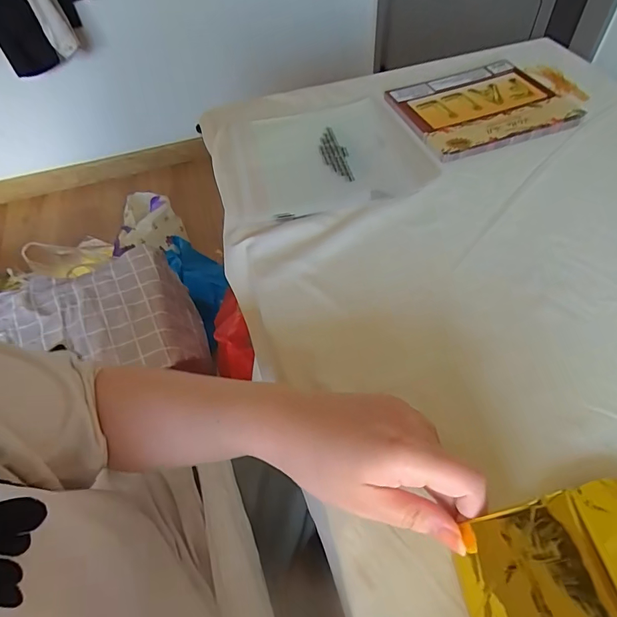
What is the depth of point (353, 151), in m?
0.516
